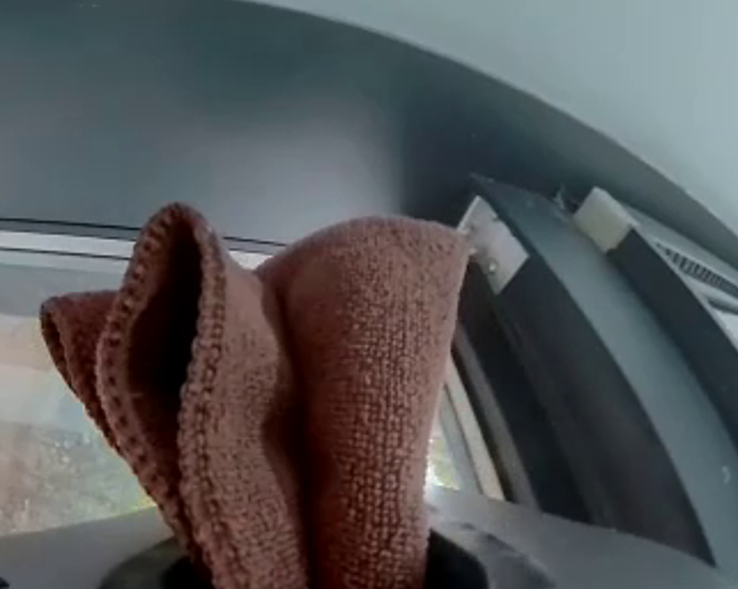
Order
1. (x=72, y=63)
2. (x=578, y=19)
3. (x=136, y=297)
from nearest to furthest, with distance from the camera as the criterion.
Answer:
(x=136, y=297)
(x=72, y=63)
(x=578, y=19)

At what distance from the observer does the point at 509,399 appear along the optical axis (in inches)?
6.31

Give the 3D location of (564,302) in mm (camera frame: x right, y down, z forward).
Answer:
(83, 3, 140)

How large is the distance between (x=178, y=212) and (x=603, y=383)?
14.9 cm

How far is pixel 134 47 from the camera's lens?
0.11m

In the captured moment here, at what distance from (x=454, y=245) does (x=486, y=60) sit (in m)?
0.15

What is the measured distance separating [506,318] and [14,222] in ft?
0.94

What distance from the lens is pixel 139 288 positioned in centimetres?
5.8

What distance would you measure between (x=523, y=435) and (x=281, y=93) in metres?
0.19

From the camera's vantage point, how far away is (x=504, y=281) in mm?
196

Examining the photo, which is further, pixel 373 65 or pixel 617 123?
pixel 617 123

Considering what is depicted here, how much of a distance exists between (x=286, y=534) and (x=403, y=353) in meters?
0.04

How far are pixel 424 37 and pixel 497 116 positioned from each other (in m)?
0.06

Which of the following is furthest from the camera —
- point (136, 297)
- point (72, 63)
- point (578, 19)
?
point (578, 19)

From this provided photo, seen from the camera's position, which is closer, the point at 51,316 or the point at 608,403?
the point at 51,316

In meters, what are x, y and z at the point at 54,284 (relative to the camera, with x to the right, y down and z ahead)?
(-0.184, -0.007, 0.159)

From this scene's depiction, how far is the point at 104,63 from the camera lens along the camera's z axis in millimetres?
110

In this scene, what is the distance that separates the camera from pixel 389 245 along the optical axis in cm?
7.8

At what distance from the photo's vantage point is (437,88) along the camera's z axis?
0.503 ft

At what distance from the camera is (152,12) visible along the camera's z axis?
10.4cm

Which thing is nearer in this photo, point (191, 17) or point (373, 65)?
point (191, 17)

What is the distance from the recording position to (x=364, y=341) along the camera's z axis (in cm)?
6.5

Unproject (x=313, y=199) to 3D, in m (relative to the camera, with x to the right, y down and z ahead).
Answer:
(-0.029, -0.051, 0.180)
